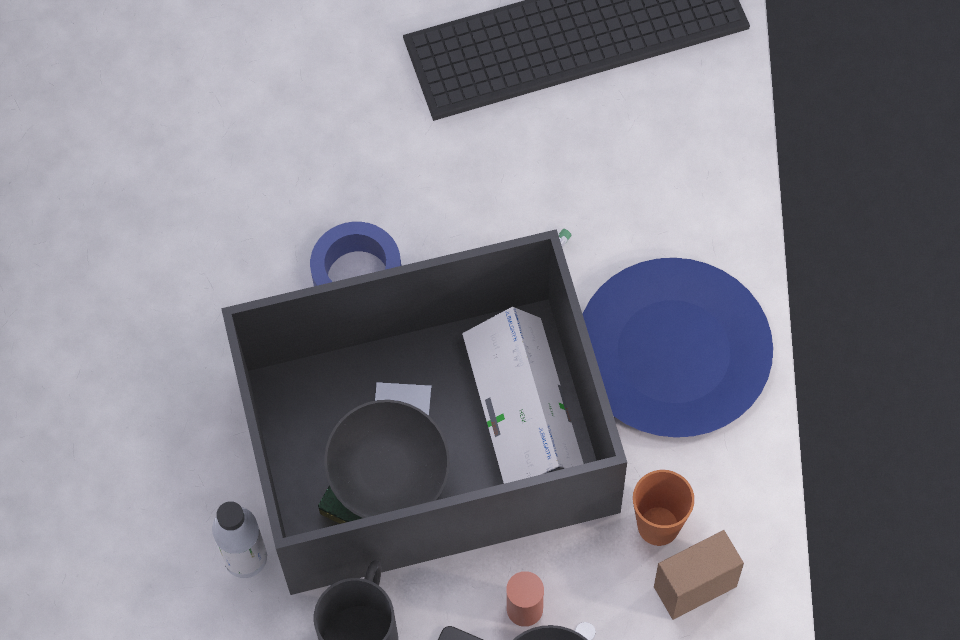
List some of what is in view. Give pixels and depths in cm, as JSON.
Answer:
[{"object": "box", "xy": [698, 574], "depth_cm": 242.8}, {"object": "cup", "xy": [662, 505], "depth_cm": 254.8}]

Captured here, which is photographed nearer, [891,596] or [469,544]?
[469,544]

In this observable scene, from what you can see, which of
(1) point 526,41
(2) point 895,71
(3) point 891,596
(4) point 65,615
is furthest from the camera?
(2) point 895,71

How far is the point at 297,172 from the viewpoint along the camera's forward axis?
2752 millimetres

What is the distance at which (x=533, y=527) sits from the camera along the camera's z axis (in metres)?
2.522

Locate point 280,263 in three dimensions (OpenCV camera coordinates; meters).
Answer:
(-0.249, -0.071, 2.699)

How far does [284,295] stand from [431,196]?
1.048 ft

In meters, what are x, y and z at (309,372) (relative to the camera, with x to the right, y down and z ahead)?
(-0.208, 0.064, 2.633)

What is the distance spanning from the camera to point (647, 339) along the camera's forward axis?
264.4cm

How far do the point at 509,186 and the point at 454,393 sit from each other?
0.961 feet

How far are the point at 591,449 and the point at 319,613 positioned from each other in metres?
0.392

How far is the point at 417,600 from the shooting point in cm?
251.5

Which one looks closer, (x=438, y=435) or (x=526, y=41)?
(x=438, y=435)

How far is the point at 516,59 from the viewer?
9.186 ft

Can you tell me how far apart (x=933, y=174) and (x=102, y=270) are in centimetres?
140.5

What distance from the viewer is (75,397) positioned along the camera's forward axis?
2.628 meters

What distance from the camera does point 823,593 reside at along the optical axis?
3142 mm

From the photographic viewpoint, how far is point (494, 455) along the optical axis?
2.585m
